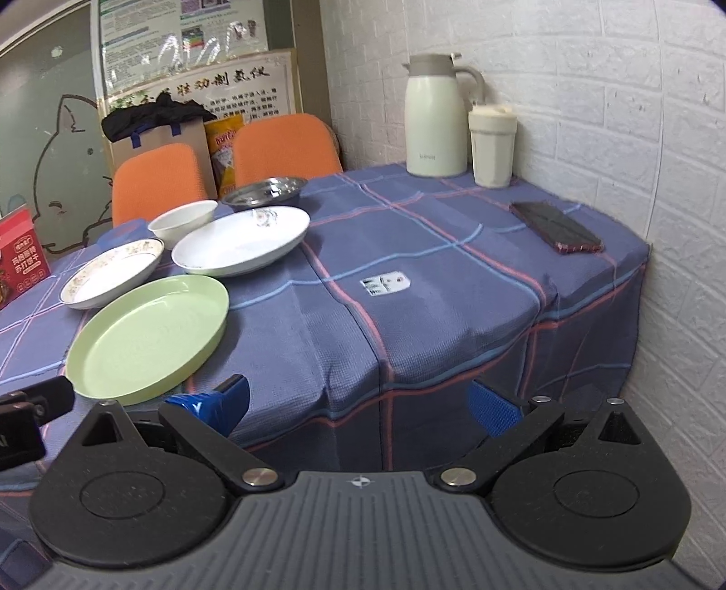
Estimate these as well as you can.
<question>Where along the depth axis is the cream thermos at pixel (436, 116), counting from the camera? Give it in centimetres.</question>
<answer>roughly 56.1cm</answer>
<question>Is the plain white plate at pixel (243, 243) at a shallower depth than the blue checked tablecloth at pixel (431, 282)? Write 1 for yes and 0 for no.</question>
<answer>0</answer>
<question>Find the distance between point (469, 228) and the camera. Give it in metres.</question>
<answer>roughly 0.392m</answer>
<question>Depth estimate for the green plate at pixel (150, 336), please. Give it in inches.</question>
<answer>roughly 10.6in</answer>
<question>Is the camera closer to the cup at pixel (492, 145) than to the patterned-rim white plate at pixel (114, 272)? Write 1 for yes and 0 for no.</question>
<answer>0</answer>
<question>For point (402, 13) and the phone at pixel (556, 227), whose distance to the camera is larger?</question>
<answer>point (402, 13)</answer>
